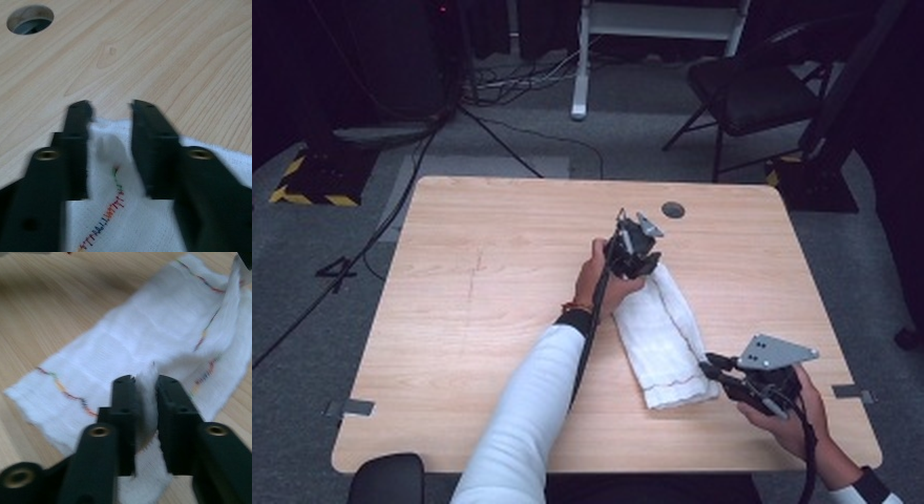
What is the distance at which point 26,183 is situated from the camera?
2.36 inches

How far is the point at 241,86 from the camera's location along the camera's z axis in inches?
7.60

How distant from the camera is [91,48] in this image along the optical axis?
20.7 cm

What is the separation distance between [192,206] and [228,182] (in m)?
0.012

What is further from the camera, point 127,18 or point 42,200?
point 127,18

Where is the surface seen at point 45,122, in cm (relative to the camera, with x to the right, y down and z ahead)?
(-6.0, -0.3, 16.5)

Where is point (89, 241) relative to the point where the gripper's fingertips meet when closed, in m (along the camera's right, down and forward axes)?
(-0.012, 0.056, 0.000)

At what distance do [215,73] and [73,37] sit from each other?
5.13 inches

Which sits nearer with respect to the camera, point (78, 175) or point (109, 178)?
point (78, 175)

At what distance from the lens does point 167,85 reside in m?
0.189

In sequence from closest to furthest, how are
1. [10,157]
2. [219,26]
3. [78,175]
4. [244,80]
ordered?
1. [78,175]
2. [10,157]
3. [244,80]
4. [219,26]

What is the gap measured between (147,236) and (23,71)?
0.160m

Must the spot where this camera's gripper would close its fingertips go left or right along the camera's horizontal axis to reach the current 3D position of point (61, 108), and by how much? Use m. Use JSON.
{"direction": "left", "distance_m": 0.044}

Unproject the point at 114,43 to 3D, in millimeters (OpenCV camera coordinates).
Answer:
(-11, -76, 211)

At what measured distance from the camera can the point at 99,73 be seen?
0.192m

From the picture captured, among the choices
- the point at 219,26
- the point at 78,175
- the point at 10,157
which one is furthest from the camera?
the point at 219,26

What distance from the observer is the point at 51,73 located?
7.44 inches

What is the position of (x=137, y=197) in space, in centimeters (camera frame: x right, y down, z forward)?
(0.6, 4.0, 12.9)

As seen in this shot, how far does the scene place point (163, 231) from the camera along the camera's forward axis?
4.73 inches

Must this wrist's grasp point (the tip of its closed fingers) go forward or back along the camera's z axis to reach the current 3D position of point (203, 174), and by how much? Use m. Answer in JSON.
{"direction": "back", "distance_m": 0.041}

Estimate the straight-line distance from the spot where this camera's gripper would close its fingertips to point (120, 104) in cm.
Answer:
6.8

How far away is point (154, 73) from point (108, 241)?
13.4cm

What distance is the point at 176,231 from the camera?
0.120 m

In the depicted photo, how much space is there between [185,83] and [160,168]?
4.78 inches

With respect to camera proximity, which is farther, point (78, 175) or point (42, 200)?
point (78, 175)

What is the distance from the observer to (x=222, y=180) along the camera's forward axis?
7.0 centimetres

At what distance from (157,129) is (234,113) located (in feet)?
0.377
